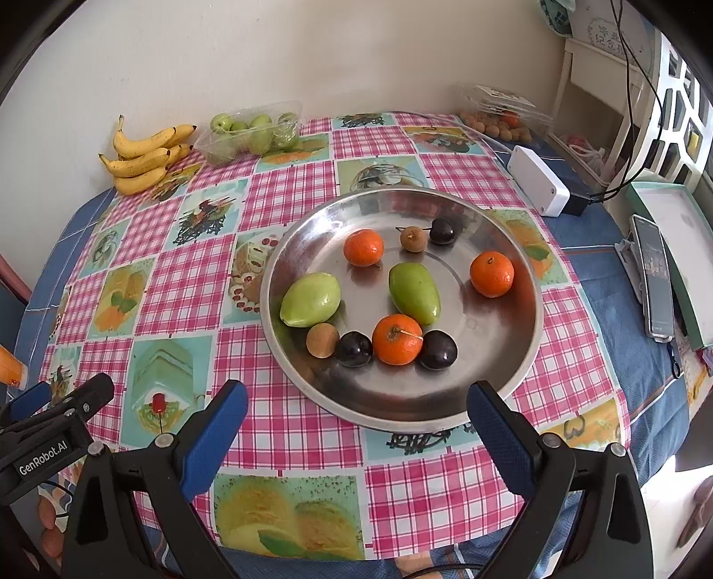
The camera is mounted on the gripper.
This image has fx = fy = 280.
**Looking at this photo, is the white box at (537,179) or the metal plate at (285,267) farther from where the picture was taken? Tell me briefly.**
Farther: the white box

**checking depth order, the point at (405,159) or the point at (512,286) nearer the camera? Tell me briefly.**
The point at (512,286), by the look of it.

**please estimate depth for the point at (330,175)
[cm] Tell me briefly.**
Depth: 34.8 centimetres.

